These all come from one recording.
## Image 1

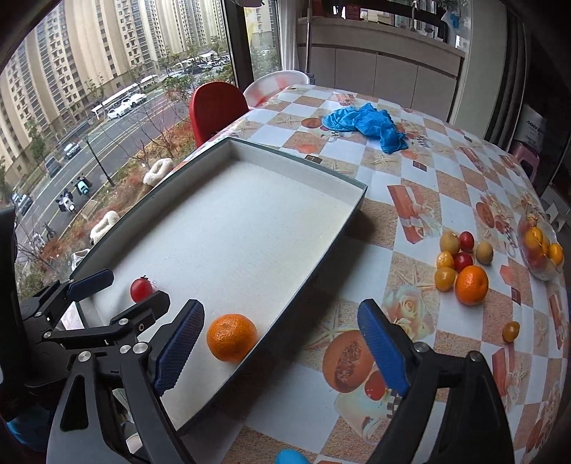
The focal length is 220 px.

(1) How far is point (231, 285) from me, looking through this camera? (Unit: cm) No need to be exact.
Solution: 19 centimetres
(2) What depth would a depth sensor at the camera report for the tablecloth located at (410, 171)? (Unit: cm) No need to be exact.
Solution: 28 centimetres
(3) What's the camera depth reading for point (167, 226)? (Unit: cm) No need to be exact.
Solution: 24 centimetres
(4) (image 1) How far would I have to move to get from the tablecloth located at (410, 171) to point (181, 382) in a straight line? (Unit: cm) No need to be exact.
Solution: 38 centimetres
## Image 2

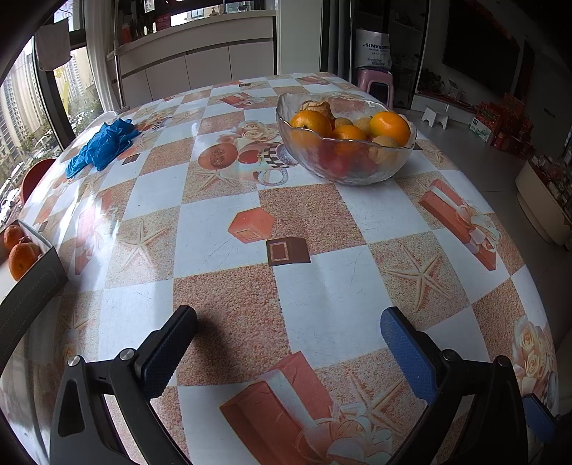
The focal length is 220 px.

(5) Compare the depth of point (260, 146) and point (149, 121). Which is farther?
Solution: point (149, 121)
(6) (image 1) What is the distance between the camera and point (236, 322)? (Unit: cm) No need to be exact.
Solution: 14 centimetres
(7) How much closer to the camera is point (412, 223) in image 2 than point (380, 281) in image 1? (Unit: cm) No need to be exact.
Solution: 3 centimetres
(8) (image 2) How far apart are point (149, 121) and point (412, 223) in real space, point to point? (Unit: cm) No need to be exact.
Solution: 43 centimetres
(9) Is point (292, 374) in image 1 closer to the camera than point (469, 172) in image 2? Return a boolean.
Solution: true
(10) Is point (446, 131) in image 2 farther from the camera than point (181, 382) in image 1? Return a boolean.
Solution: true
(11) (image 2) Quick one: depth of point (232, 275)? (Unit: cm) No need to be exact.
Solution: 13 centimetres
